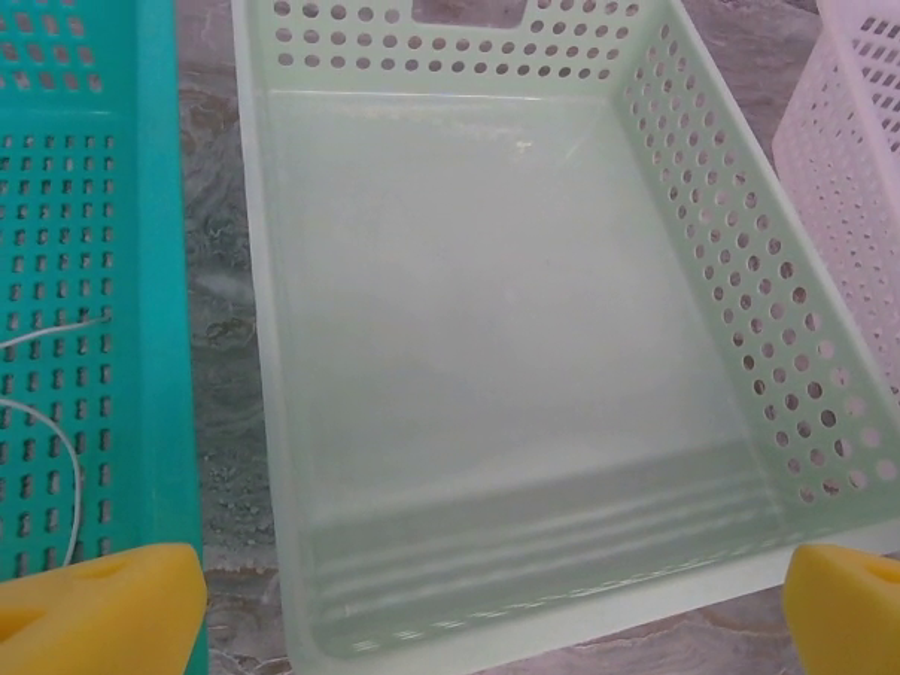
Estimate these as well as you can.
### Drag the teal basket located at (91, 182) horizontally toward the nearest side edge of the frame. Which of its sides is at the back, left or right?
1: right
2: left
1: right

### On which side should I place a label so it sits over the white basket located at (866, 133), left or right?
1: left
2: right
2: right

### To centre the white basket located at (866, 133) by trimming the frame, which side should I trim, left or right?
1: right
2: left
2: left

